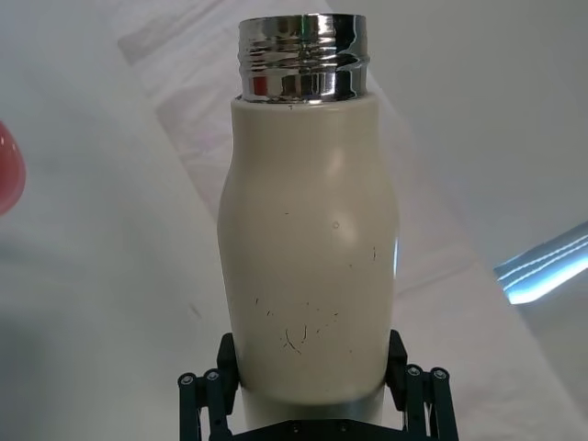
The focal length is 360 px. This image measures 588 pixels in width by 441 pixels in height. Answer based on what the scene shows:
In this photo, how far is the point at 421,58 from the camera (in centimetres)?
62.5

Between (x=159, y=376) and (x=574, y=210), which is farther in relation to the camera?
(x=574, y=210)

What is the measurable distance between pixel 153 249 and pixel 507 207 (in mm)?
625

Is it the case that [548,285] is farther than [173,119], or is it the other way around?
[548,285]

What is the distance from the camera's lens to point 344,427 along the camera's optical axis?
126mm

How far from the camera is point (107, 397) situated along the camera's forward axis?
0.686 ft

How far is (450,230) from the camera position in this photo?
1.687 ft

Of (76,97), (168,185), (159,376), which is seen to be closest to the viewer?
(159,376)

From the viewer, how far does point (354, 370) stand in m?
0.14

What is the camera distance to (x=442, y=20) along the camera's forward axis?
2.014 ft

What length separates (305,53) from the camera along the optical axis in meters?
0.10

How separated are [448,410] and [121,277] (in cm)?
24.2

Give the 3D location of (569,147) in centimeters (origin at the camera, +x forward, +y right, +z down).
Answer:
(64.6, 49.0, -14.2)

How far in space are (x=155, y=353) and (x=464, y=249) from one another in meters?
0.42

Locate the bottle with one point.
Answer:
(312,266)

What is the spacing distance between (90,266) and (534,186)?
0.72 m

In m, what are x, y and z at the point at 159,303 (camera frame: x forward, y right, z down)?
(0.303, -0.116, 0.065)

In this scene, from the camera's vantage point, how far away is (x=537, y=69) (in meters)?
0.62
